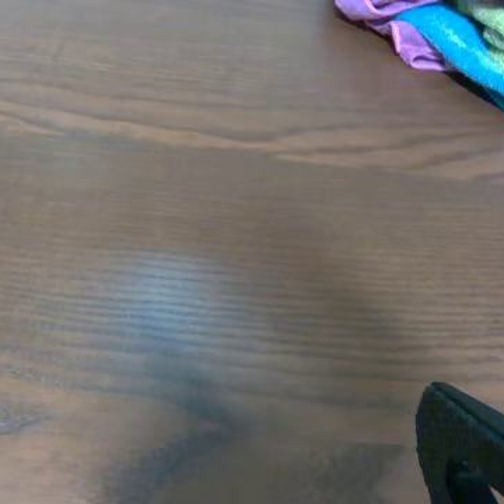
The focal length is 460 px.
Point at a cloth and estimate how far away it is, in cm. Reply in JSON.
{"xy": [443, 25], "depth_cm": 37.3}
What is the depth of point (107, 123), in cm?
31.2
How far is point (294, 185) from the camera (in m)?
0.294
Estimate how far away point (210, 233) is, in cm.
26.5
